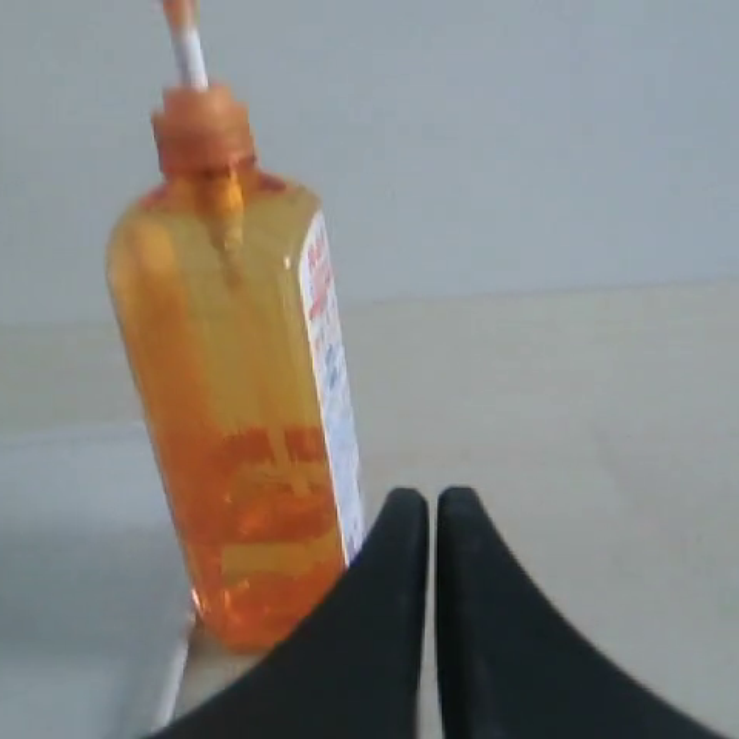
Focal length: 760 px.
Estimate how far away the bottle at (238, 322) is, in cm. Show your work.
Actual span ~ 8.4 cm
Edge pixels: (124, 340), (337, 308)
Span in pixels = sqrt((337 - 124)**2 + (340 - 308)**2) = 215 px
Distance = focal length * actual span / span in pixels = 760 * 8.4 / 215 = 29.7 cm
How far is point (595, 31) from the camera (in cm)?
59.7
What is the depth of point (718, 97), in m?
0.626
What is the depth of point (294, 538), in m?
0.332
